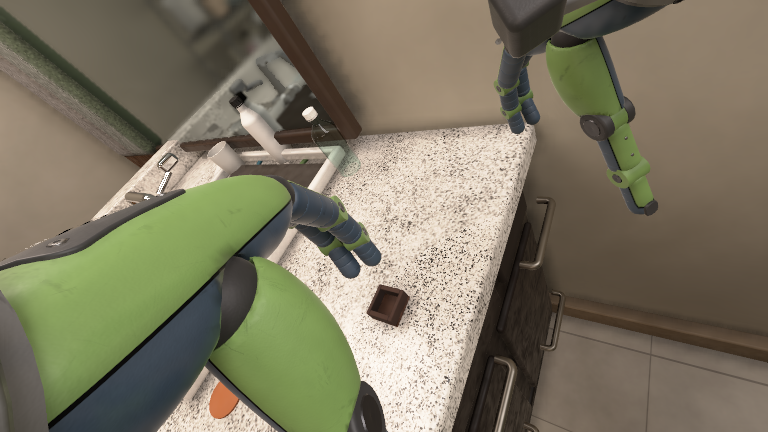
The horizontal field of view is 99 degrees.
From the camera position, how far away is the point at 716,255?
71.5 cm

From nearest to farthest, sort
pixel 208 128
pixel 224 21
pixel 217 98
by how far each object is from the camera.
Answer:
1. pixel 224 21
2. pixel 217 98
3. pixel 208 128

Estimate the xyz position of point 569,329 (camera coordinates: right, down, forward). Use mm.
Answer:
(663, 405, 1173)

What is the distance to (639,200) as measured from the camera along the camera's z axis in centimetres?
21.9

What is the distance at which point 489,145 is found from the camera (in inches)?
25.36

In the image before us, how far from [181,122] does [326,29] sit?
30.70 inches

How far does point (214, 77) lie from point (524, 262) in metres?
0.86

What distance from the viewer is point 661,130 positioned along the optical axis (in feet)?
1.78

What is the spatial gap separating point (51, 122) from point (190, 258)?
2.58 m

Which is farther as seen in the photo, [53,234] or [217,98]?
[53,234]

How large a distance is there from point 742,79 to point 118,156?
2718 mm

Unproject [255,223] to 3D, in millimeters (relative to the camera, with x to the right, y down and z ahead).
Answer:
(-36, 2, 91)

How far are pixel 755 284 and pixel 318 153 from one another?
1.07 m

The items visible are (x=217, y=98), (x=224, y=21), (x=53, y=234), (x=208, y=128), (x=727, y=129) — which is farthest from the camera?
(x=53, y=234)

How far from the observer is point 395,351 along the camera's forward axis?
0.48 m

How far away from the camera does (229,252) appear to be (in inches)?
3.03

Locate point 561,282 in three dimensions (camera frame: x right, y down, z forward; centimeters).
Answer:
(59.2, 22.2, 109.6)

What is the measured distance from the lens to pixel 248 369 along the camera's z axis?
74mm

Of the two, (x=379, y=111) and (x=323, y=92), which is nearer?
(x=323, y=92)

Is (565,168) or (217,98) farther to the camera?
(217,98)

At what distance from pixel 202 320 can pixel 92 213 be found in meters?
2.61

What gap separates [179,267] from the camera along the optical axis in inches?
2.46

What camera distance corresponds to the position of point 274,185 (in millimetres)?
113
